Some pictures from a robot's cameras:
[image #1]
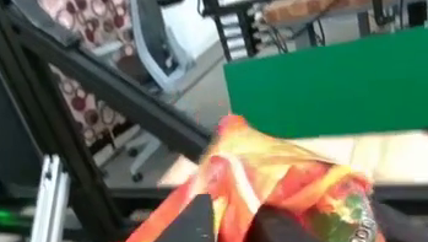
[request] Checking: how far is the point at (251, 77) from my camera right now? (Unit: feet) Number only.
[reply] 4.6
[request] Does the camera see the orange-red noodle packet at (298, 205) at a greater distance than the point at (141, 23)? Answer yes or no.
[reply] no
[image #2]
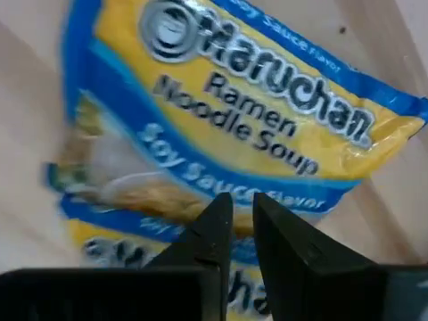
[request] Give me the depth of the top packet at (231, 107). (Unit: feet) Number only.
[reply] 0.4
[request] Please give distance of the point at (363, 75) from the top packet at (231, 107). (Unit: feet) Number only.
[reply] 0.2
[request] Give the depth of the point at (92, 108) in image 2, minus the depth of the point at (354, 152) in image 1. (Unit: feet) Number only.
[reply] -1.0
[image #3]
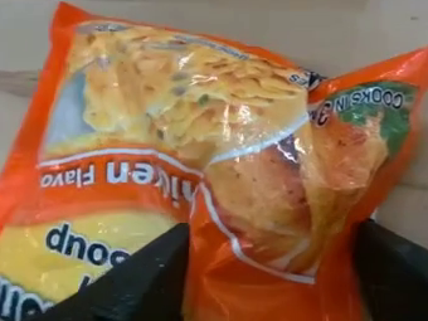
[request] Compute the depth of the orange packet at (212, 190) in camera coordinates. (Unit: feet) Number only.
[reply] 0.3
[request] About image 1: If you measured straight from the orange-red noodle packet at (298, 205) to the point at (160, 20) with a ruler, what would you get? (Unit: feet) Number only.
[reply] 7.3
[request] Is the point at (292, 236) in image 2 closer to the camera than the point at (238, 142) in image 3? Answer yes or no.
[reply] yes
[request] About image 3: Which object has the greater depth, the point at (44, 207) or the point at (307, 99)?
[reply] point at (44, 207)
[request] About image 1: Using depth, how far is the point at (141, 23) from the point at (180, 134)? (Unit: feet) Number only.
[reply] 6.3
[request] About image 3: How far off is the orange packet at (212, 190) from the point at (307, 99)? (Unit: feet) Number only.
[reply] 0.1
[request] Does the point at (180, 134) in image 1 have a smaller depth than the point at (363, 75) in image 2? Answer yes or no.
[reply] no
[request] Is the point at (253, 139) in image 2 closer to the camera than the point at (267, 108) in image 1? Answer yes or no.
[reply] yes
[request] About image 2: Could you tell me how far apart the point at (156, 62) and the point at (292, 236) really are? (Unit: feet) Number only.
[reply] 0.3
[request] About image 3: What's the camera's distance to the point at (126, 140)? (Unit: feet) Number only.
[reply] 0.4
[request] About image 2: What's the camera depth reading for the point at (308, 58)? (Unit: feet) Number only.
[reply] 0.4
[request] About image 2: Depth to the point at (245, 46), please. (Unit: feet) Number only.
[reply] 0.4
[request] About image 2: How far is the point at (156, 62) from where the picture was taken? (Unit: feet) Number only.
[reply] 0.4
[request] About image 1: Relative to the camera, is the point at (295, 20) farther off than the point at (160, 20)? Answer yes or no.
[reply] no
